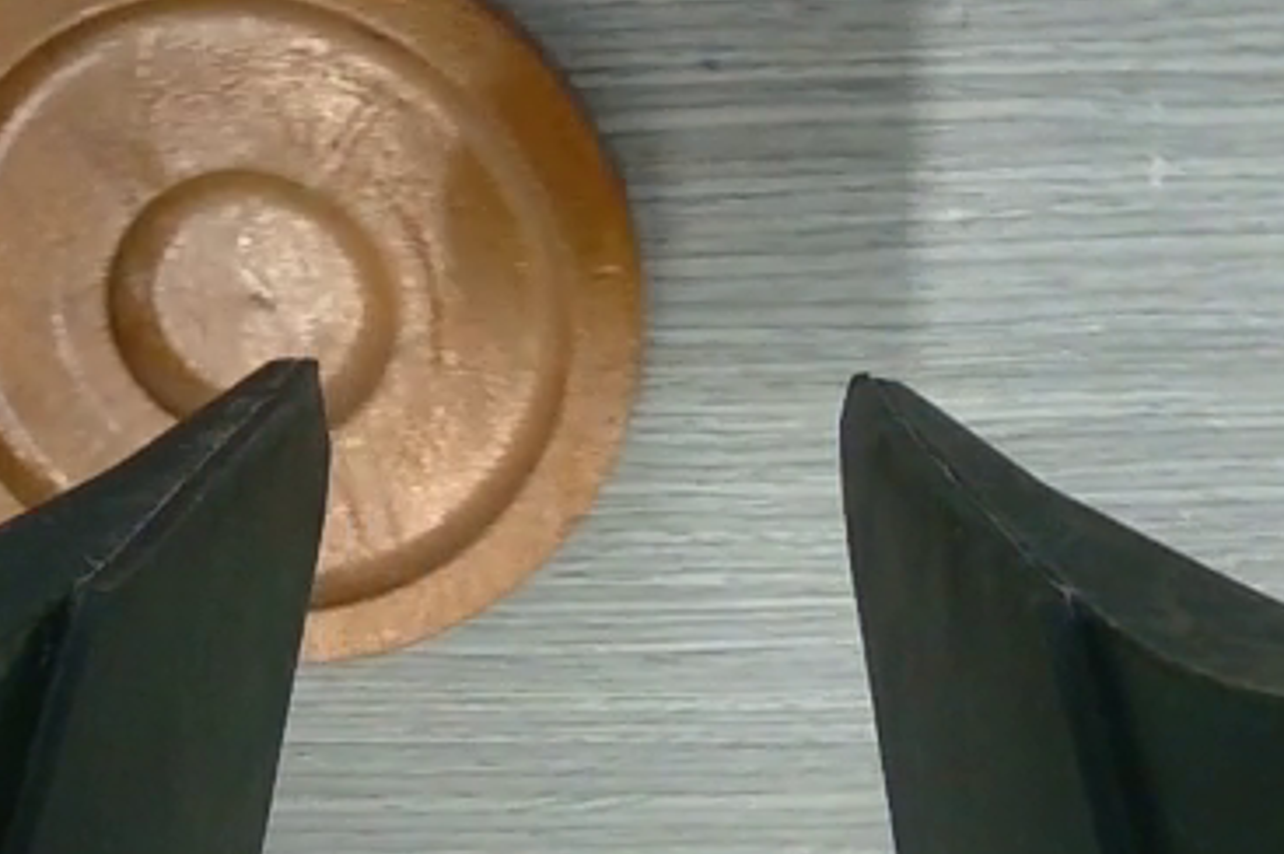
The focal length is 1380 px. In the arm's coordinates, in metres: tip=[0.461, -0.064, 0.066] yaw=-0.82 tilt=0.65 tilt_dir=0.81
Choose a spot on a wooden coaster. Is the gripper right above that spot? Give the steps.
Wooden coaster: at (253, 274)
Going straight down, the gripper lands at: (594, 303)
Gap right in the picture: about -0.047 m
Gap up in the picture: about 0.002 m
Picture right, in the arm's axes = (cos(yaw), sin(yaw)) = (cos(-0.82), sin(-0.82)) = (0.682, -0.731)
Picture up, in the arm's axes = (-sin(yaw), cos(yaw)) = (0.731, 0.682)
Move = gap right * picture right + gap up * picture up = -0.047 * (0.682, -0.731) + 0.002 * (0.731, 0.682) = (-0.031, 0.036) m
New position = tip + move = (0.461, -0.064) + (-0.031, 0.036) = (0.430, -0.028) m
Distance to move = sqrt((-0.031)^2 + 0.036^2) = 0.048 m
Lined up (within 0.02 m)? 0.048 >= 0.02, so no
